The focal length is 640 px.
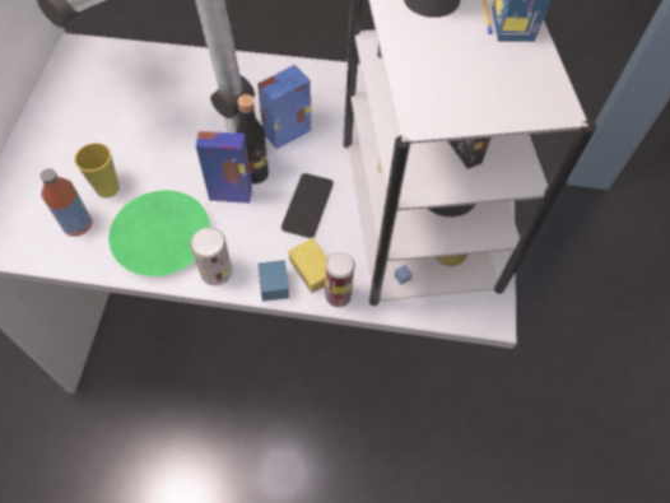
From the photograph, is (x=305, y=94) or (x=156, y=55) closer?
(x=305, y=94)

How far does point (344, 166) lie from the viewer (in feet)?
4.682

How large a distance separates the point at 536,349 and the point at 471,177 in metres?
1.261

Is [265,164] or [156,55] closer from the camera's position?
[265,164]

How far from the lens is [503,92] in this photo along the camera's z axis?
889mm

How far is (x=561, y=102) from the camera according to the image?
0.881 m

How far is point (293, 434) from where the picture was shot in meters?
1.954

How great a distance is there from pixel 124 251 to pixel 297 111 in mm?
472

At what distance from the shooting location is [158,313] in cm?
213.8

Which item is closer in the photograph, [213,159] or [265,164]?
[213,159]

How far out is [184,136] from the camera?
1.458 m

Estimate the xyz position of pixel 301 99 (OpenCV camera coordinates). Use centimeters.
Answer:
(-7.2, -32.5, 136.4)

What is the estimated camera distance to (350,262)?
115.2cm

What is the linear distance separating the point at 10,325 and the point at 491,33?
1.308 m

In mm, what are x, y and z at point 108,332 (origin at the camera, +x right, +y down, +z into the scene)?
(-748, 270, 2099)

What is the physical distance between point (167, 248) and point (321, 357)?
35.42 inches

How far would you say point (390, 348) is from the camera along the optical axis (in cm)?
210.1

